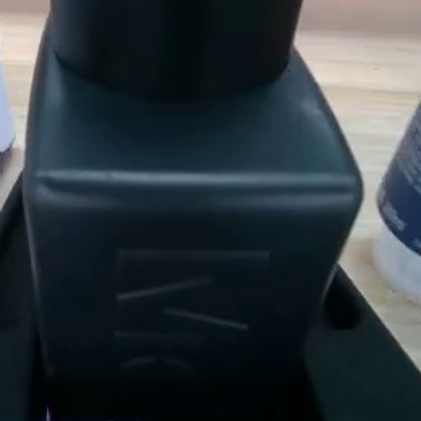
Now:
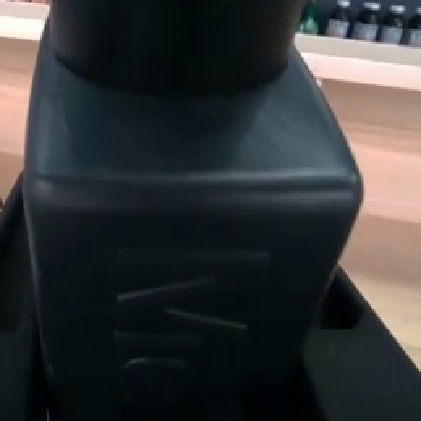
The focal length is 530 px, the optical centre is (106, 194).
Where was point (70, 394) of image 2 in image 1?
on the gripper
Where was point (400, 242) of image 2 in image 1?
[384, 2]
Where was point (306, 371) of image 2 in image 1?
on the gripper
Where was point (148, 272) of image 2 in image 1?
on the gripper
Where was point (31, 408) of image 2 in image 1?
on the gripper
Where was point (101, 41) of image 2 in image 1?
on the gripper
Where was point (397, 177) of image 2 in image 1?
out of view
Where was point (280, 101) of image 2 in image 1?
on the gripper
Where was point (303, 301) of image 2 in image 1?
on the gripper
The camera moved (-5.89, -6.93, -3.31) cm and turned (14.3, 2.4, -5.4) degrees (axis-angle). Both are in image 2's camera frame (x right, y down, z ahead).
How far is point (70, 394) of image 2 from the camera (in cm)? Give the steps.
Same point in image 1: it moves with the camera, so can't triangulate
Estimated depth ≈ 7.5 cm
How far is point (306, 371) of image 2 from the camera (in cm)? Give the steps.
Same point in image 1: it moves with the camera, so can't triangulate
Estimated depth ≈ 7.3 cm
